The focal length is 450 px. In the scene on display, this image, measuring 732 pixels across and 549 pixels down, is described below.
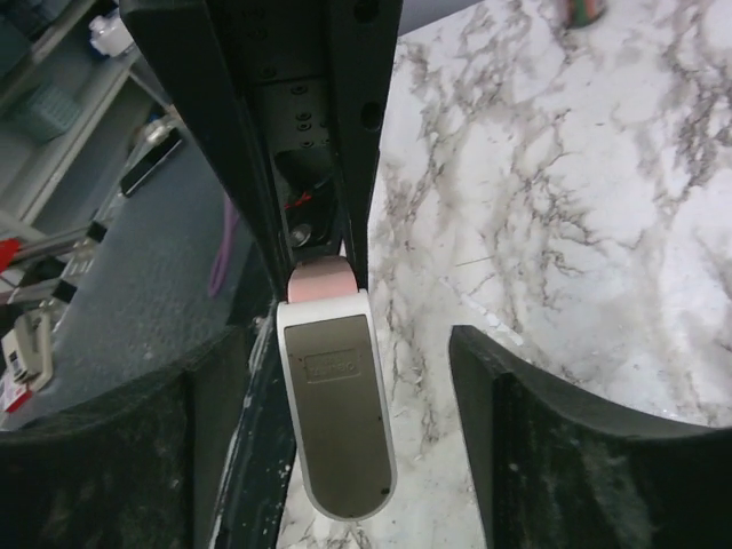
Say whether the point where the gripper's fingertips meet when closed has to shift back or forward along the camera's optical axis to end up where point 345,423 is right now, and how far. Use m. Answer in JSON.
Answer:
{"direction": "back", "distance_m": 0.027}

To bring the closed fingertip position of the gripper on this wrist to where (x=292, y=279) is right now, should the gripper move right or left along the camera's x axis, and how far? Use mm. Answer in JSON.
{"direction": "left", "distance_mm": 18}

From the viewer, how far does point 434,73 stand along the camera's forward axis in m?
0.530

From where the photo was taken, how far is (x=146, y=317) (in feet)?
1.841

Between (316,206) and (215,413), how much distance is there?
397mm

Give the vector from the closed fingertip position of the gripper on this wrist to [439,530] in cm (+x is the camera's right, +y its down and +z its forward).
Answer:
(5.0, 13.6, 12.3)

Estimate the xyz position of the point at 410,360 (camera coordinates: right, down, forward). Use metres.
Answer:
(0.032, 0.064, 0.344)

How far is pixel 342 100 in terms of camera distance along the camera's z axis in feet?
0.458

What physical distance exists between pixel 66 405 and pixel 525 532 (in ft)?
2.049

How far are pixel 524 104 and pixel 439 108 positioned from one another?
0.316 feet

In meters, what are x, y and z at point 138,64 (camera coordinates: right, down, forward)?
(-0.368, -0.340, 0.715)

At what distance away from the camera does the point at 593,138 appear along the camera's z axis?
367 mm

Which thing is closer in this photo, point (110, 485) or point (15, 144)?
point (110, 485)

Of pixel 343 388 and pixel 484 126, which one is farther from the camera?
pixel 484 126

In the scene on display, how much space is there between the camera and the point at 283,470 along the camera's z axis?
1.148 feet

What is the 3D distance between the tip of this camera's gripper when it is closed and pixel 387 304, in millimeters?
235

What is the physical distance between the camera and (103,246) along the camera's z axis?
739mm

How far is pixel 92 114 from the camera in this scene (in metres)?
2.076

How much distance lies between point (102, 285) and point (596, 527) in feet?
2.447

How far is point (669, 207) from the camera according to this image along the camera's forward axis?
305 mm

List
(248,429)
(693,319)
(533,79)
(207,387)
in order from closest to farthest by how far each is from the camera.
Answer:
1. (207,387)
2. (693,319)
3. (248,429)
4. (533,79)

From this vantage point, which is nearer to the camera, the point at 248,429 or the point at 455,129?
the point at 248,429

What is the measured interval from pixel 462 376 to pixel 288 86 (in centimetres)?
11.6

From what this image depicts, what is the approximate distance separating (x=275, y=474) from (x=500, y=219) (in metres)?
0.273

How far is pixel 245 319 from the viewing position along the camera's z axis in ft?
1.515

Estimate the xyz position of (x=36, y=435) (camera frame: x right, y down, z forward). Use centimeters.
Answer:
(-4.7, 2.2, 6.2)

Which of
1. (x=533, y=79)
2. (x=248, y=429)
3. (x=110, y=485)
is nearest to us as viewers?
(x=110, y=485)
